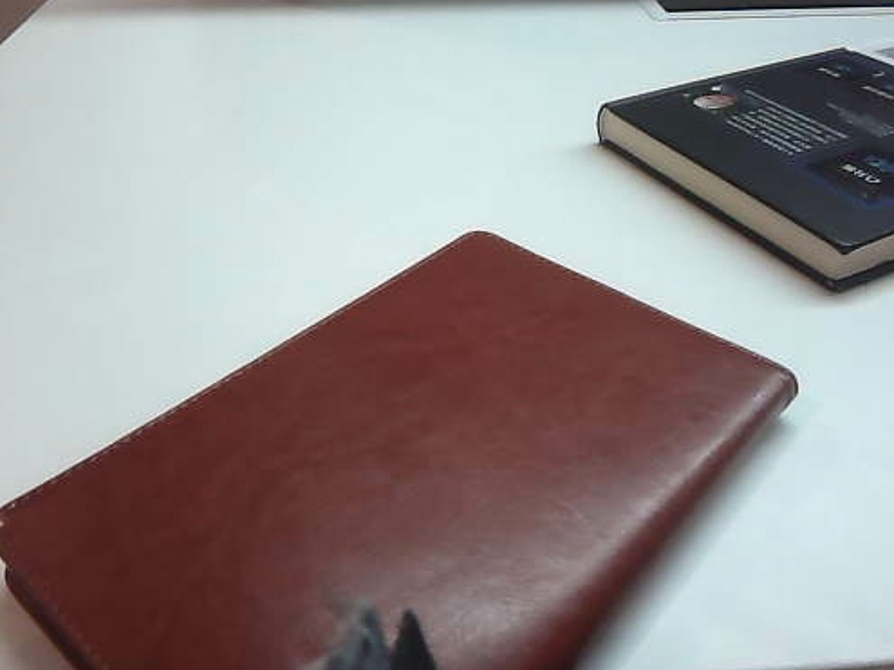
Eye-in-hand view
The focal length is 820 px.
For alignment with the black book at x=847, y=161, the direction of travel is right.
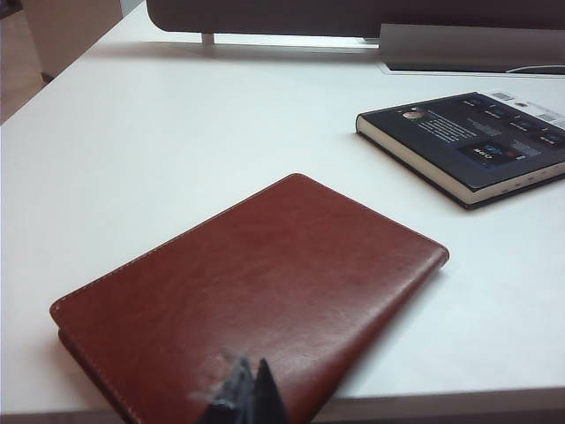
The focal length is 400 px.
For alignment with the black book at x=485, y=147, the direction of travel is right.
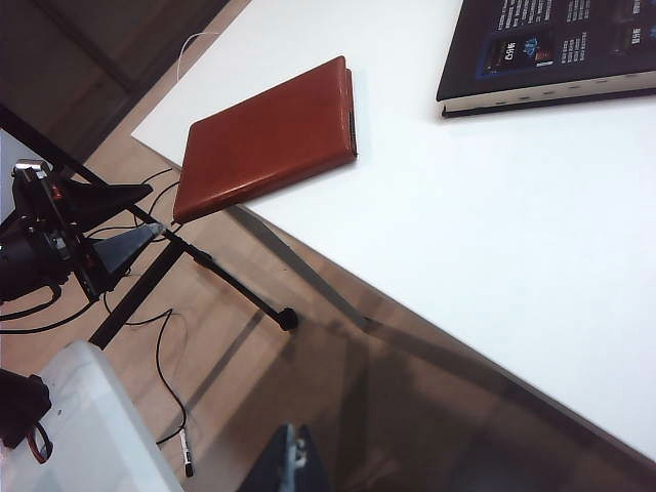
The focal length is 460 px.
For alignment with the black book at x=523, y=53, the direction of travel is right.
